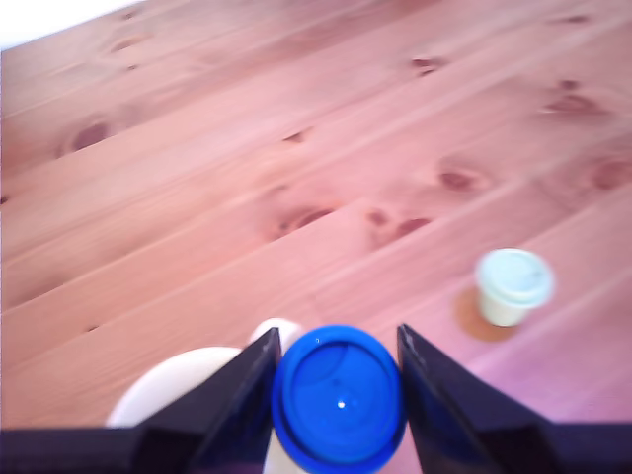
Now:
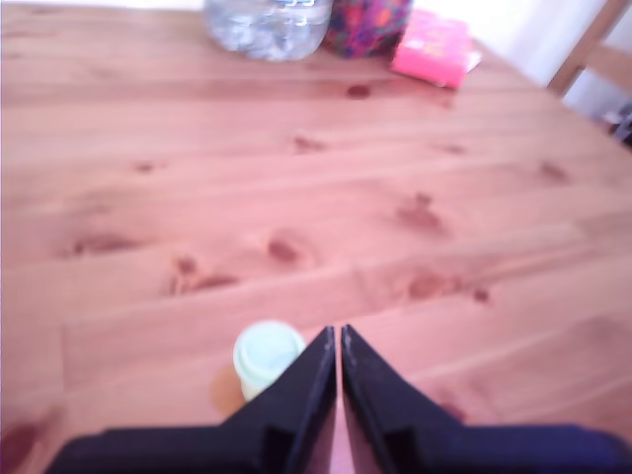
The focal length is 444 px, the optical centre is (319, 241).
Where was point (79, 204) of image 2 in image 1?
[262, 189]
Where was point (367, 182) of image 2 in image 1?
[505, 85]
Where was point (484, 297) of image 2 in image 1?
out of view
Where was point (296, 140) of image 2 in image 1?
[414, 62]
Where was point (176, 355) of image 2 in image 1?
[410, 296]
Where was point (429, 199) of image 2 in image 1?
[574, 84]
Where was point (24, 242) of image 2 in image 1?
[238, 234]
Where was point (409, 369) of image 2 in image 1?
[625, 259]
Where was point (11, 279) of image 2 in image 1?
[247, 268]
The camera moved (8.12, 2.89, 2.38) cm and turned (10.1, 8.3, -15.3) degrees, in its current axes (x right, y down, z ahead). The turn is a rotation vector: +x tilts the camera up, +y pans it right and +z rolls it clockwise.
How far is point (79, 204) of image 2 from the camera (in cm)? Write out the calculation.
In image 1: (262, 189)
Lens distortion: small
Without the rotation = (262, 189) rotated by (-10.1, -8.3, 15.3) degrees = (202, 244)
Disparity in x = 202 - 79 = 123 px
Pixels from centre = 202 - 319 = -117 px
Depth = (focal length * move right - pixels from centre * move ahead) / disparity = (444 * 8.12 - (-117) * 2.38) / 123 = (3605.28 - (-278.46)) / 123 = 3883.74 / 123 = 31.6 cm
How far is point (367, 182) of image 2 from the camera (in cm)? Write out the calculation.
In image 1: (505, 85)
Lens distortion: small
Without the rotation = (505, 85) rotated by (-10.1, -8.3, 15.3) degrees = (450, 214)
Disparity in x = 450 - 367 = 83 px
Pixels from centre = 450 - 319 = 131 px
Depth = (focal length * move right - pixels from centre * move ahead) / disparity = (444 * 8.12 - 131 * 2.38) / 83 = (3605.28 - 311.78) / 83 = 3293.5 / 83 = 39.7 cm
